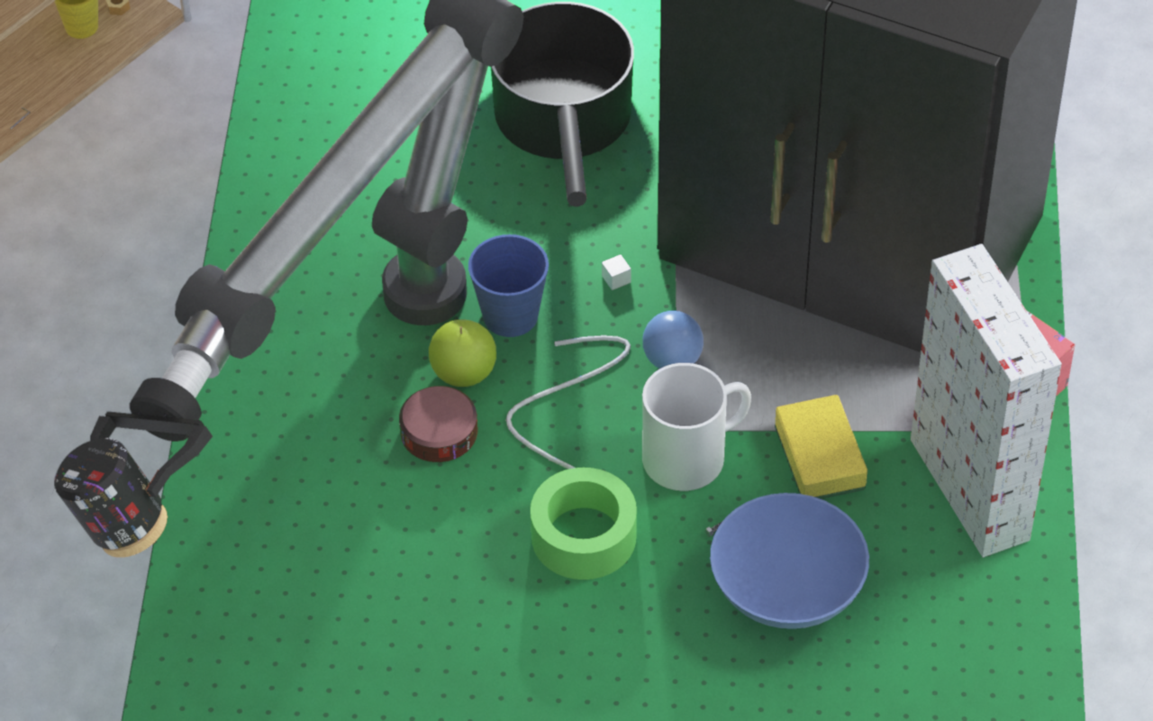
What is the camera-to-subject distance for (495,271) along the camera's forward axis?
345.3cm

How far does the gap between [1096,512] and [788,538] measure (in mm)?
956

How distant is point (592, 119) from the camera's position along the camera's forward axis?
3573 mm

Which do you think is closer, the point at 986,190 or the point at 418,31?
the point at 986,190

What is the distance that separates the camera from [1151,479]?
4.117 metres

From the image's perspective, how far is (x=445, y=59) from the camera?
10.626 feet

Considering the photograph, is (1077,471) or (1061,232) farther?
(1061,232)

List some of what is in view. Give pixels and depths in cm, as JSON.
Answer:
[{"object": "pot", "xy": [566, 86], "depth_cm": 368.6}]

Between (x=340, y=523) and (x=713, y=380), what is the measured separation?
0.428m

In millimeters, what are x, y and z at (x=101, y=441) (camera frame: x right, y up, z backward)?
(-482, -82, -3103)

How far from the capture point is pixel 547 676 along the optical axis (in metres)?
3.161

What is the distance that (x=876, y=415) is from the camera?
3.368m

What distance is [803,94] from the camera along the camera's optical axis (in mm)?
3198

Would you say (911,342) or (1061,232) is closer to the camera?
(911,342)

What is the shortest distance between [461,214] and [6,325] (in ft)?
3.801

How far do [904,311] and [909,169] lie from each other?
22.5 centimetres

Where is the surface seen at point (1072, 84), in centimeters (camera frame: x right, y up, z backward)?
(74.2, 41.3, -458.2)

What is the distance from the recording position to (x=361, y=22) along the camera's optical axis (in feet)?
12.348
